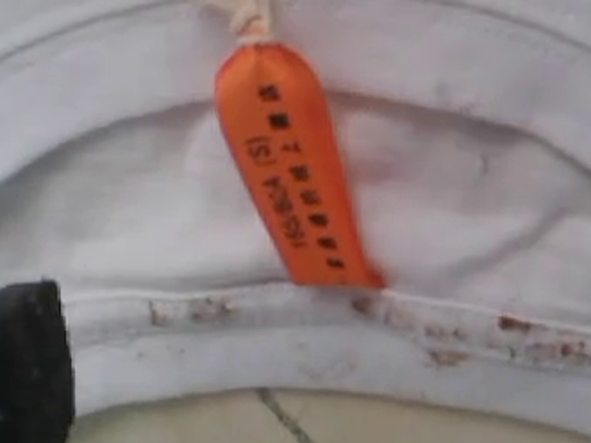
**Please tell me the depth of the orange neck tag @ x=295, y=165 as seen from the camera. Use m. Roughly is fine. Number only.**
0.14

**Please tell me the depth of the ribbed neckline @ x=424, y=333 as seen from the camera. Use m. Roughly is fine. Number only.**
0.16

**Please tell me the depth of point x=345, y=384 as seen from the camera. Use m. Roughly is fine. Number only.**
0.18

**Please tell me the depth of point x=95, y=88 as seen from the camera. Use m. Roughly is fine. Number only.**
0.16

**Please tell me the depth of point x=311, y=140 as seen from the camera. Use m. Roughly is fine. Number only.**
0.14

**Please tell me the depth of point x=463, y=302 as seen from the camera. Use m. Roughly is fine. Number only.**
0.16

